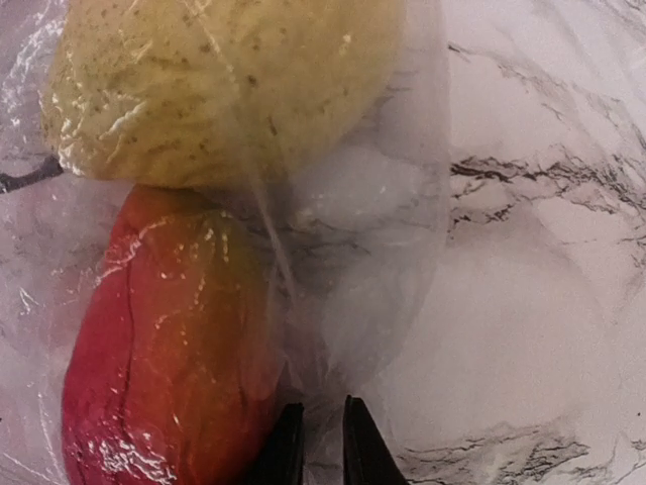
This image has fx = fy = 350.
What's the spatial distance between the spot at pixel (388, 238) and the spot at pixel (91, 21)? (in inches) 4.2 inches
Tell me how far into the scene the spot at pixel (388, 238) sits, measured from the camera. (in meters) 0.105 meters
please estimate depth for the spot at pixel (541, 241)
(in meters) 0.108 meters
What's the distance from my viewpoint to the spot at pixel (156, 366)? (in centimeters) 6.2 centimeters
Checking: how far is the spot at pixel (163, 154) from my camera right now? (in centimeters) 7.6 centimeters
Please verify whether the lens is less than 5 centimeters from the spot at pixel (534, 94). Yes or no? No
